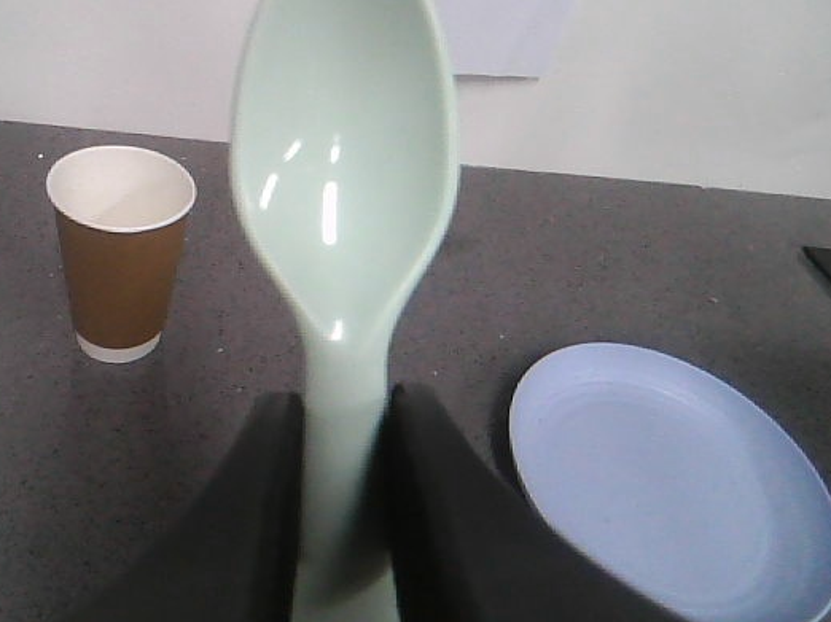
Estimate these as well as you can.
(1) Which is closer to where the photo was taken from, the cup seen at 123,199 or the spoon seen at 346,126?
Solution: The spoon
(2) Measured side to side, is the cup seen at 123,199 larger than 0.035 m?
Solution: Yes
(3) The length of the cup seen at 123,199 is what in m?
Solution: 0.140 m
